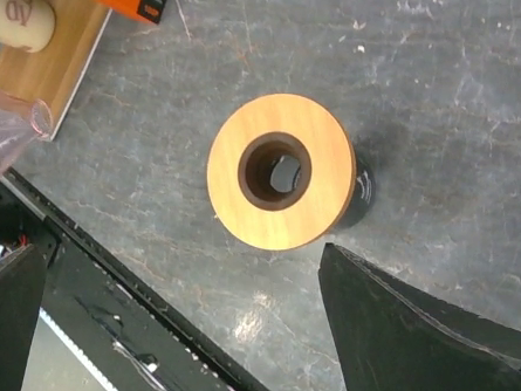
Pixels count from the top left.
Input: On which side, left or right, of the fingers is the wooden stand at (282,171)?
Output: Right
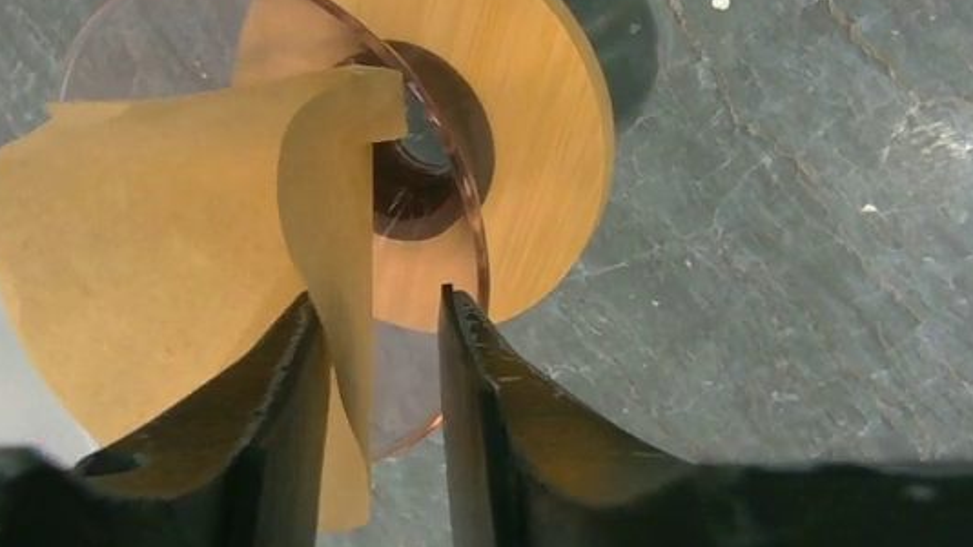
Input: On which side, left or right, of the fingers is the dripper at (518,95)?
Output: Right
